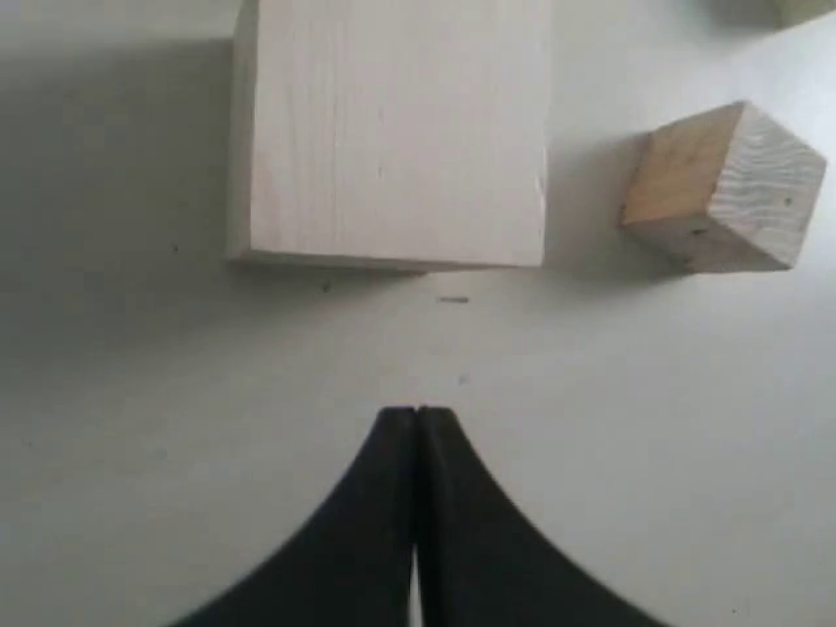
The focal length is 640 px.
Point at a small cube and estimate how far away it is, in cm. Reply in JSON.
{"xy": [724, 190], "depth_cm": 24.0}
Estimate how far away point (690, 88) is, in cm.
29.9
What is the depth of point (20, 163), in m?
0.201
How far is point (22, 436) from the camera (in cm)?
19.9
